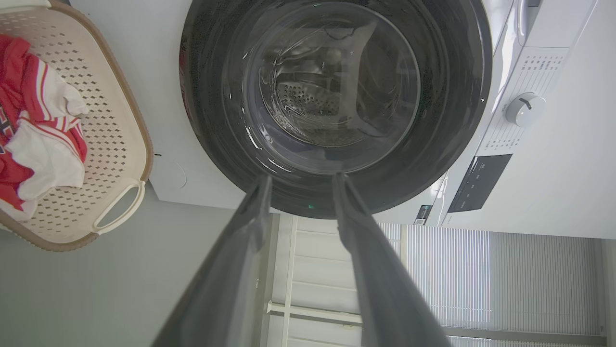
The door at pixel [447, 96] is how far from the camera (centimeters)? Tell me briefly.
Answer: The range from the camera to the door at pixel [447, 96] is 36.0 cm.
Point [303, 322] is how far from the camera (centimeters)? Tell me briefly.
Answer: The range from the camera to point [303, 322] is 186.2 cm.
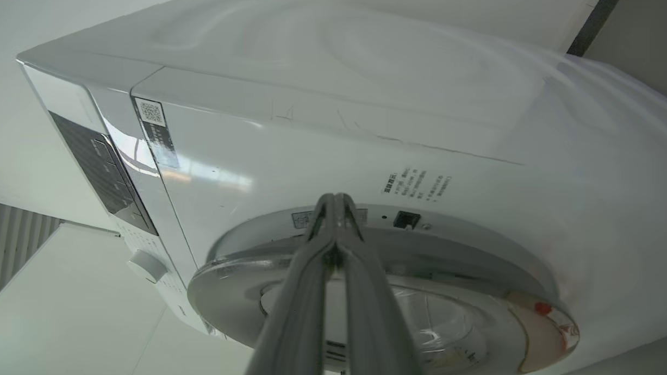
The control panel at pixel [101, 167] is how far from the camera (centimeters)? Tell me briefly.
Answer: The range from the camera to the control panel at pixel [101, 167] is 25.8 cm.
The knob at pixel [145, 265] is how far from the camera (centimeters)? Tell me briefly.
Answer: The range from the camera to the knob at pixel [145, 265] is 37.8 cm.
